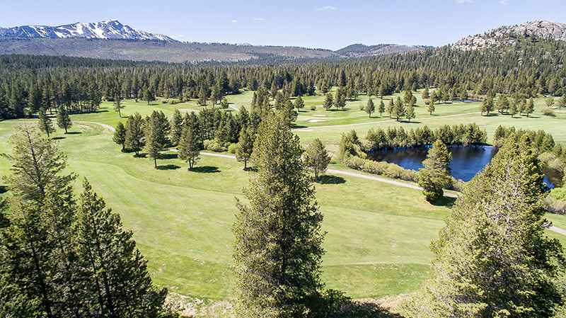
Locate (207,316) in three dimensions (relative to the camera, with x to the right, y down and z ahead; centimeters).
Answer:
(-553, 1153, 2377)

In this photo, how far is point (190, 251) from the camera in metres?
33.5

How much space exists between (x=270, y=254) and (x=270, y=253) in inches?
1.8

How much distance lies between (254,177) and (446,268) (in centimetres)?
1065

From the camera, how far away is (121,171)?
215ft

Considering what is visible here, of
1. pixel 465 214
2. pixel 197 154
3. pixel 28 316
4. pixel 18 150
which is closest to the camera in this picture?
pixel 28 316

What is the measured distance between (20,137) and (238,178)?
3918 cm

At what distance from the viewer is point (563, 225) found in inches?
1646

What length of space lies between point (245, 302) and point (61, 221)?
10.7 meters

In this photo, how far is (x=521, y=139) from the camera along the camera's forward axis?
26.0 metres

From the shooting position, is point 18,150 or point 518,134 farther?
point 518,134

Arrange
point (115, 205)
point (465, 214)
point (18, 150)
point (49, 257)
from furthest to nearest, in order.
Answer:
point (115, 205)
point (18, 150)
point (465, 214)
point (49, 257)

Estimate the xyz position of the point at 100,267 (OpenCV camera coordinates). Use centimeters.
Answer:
(-1023, 606, 1811)

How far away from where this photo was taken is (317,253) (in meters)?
18.6

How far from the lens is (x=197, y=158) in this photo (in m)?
71.4

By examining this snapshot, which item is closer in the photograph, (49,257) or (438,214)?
(49,257)

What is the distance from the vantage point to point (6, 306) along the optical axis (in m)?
12.9

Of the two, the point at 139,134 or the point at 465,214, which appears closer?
the point at 465,214

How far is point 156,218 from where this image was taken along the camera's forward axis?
42500 millimetres

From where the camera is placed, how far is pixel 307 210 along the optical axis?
59.6 feet

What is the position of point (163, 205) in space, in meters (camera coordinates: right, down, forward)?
(-17.56, 6.77, 47.69)

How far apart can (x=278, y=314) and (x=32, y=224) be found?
42.9ft

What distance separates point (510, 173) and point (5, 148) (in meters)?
99.7
